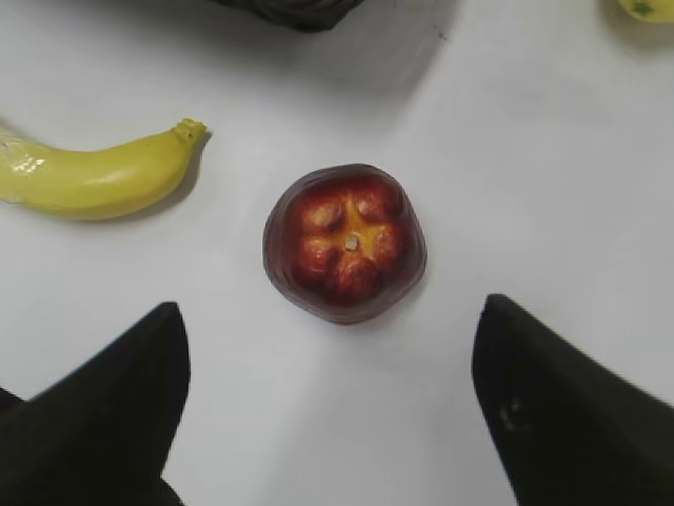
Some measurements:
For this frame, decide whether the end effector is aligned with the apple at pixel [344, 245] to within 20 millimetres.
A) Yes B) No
A)
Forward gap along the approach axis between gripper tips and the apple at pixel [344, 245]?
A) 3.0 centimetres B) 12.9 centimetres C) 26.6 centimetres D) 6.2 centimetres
D)
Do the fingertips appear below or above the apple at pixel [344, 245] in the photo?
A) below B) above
A)
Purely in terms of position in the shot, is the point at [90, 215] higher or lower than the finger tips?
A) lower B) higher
B)
